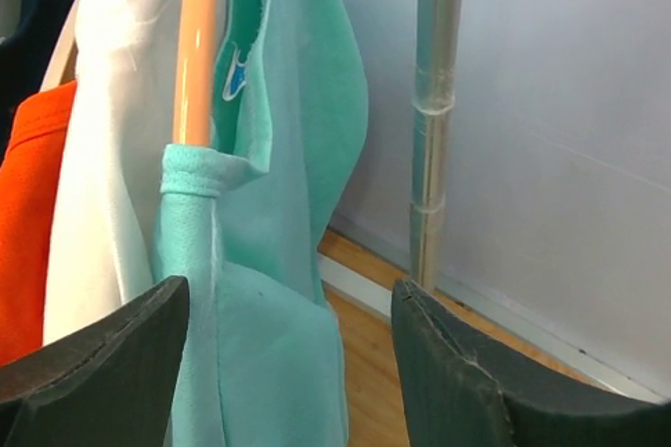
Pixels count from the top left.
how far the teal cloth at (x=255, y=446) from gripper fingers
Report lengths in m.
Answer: Estimated at 0.07 metres.
